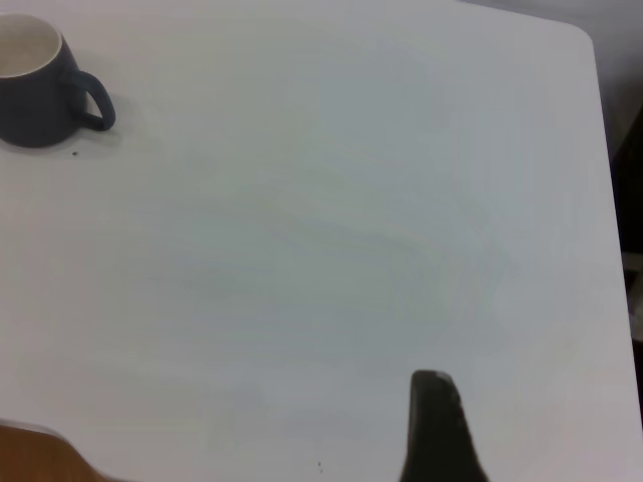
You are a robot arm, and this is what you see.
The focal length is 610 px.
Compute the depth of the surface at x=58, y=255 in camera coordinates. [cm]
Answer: Approx. 51.5 cm.
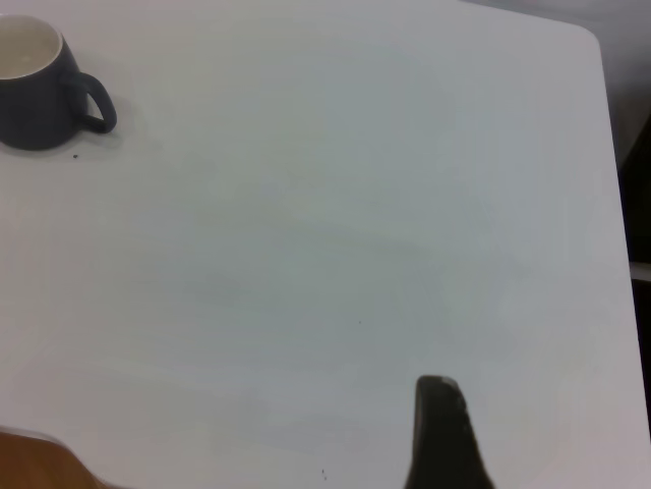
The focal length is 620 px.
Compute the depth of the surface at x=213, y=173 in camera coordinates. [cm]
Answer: Approx. 57.5 cm.
